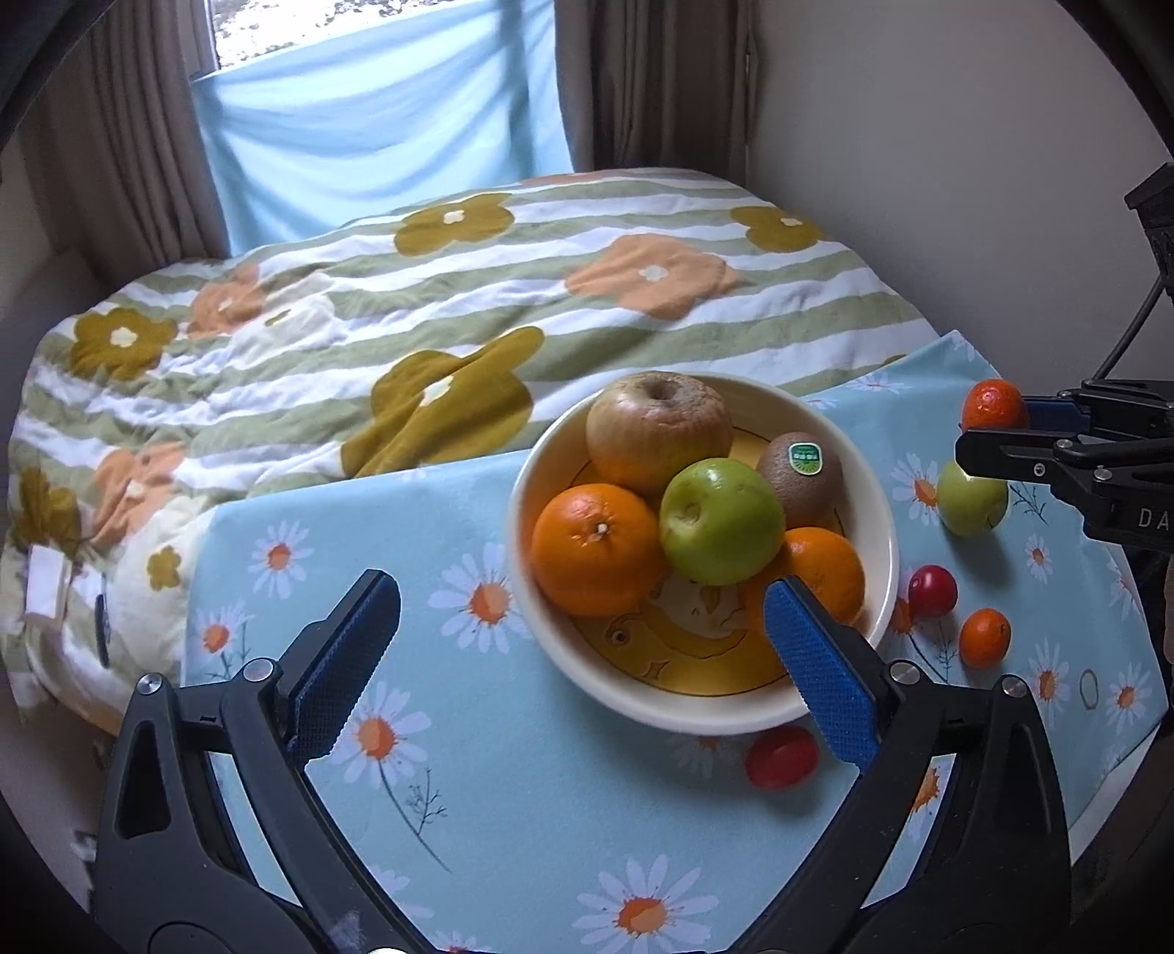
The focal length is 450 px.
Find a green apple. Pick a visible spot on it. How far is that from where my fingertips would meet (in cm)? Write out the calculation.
Where the fingertips would meet: pixel (583, 566), depth ~ 13.1 cm
Green apple: pixel (723, 521), depth ~ 16.4 cm
Ahead = object depth - fingertip depth = 16.4 - 13.1 = 3.3 cm
Right of the fingertips ~ 5.3 cm
Down from the fingertips ~ -0.7 cm
Straight-line distance = sqrt(ahead**2 + right**2 + down**2) = sqrt(3.3**2 + 5.3**2 + (-0.7)**2) = 6.3 cm
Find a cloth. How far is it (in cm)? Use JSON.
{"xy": [483, 787], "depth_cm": 16.1}
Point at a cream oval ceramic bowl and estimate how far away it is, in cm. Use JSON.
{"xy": [768, 412], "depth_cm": 26.0}
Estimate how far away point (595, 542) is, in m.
0.180
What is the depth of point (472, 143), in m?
1.118
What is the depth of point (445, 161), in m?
1.128
